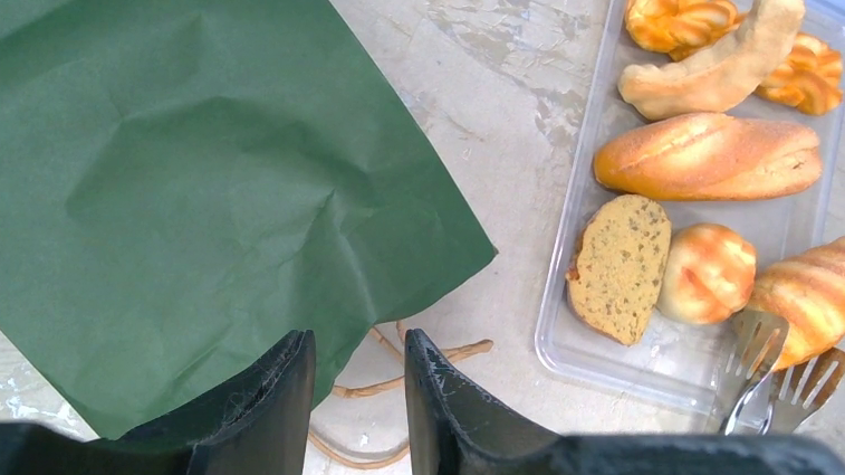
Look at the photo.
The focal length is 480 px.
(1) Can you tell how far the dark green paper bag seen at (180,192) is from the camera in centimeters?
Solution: 21.7
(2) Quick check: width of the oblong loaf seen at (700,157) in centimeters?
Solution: 6.6
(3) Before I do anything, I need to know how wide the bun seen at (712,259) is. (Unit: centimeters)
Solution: 6.3
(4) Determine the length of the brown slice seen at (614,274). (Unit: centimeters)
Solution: 10.9
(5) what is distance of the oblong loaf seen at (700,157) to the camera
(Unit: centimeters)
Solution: 34.9
